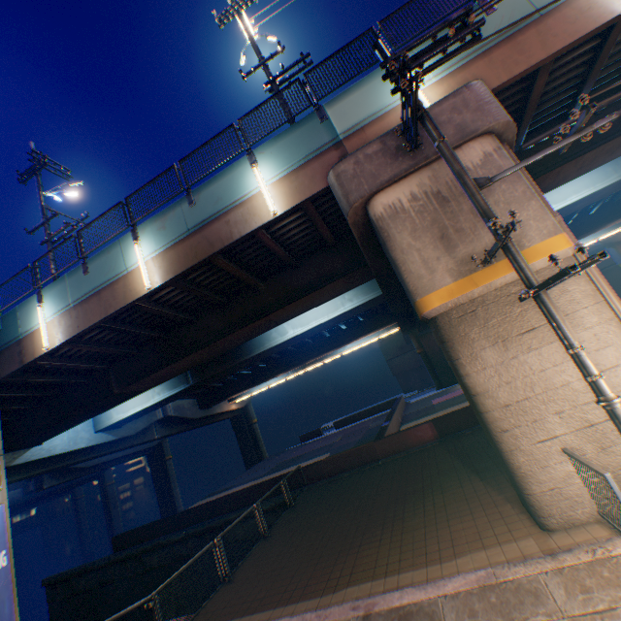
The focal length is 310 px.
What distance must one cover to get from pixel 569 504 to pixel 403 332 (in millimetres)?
25851

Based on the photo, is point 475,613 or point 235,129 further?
point 235,129

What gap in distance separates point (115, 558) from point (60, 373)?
42.1ft

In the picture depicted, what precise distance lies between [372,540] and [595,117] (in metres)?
14.6

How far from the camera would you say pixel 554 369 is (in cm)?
604

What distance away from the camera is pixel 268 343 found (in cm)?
1858

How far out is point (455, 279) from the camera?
22.3ft

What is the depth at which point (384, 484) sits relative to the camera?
1174cm

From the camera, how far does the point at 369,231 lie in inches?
345

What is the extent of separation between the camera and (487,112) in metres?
7.08

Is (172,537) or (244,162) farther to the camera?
(172,537)

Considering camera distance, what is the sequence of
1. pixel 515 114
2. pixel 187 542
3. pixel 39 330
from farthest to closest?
pixel 187 542 > pixel 39 330 > pixel 515 114

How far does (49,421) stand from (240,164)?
16.2m

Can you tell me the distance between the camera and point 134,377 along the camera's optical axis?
47.7 feet

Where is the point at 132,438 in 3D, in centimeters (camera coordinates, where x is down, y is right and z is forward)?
(1053, -1469, 2562)

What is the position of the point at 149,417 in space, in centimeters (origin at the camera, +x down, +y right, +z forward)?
(908, -1360, 2630)

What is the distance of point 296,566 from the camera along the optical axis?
8328mm

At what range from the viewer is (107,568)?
62.7 ft

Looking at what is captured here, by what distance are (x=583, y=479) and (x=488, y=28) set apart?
35.3 ft

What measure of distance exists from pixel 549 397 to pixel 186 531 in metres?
19.7

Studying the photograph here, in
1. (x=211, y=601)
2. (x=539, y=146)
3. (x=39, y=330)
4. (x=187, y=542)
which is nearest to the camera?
(x=211, y=601)

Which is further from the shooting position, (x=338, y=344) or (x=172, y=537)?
(x=338, y=344)

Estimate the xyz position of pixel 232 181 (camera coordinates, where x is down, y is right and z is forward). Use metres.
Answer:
(-4.18, -2.54, 10.10)
